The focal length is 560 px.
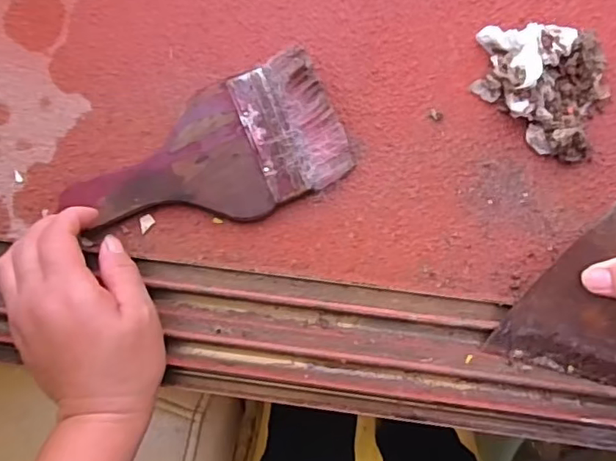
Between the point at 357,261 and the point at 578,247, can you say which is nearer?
the point at 578,247

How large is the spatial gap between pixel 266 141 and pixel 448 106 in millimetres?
124

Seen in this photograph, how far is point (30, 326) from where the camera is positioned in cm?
31.5

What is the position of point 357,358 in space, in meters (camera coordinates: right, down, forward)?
(0.032, 0.082, 0.355)

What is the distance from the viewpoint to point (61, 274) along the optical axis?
312mm

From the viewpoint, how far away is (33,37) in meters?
0.388

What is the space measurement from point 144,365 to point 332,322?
12.3 centimetres

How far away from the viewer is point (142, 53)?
38.7cm

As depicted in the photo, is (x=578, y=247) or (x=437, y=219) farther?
(x=437, y=219)

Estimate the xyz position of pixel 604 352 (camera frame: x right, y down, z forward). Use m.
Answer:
(0.183, 0.076, 0.345)

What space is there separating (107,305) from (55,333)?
31 millimetres

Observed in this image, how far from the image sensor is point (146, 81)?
1.271ft

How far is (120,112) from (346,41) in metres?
0.164

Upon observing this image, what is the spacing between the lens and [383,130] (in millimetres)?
377

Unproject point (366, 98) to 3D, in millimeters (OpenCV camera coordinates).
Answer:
(40, -89, 377)

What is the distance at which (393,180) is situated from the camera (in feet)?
1.238

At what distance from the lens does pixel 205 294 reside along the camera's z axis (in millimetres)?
373

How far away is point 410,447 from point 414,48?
750 millimetres

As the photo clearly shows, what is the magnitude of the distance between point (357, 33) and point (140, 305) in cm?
22.7

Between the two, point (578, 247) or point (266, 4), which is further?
point (266, 4)

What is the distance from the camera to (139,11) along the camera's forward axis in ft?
1.265
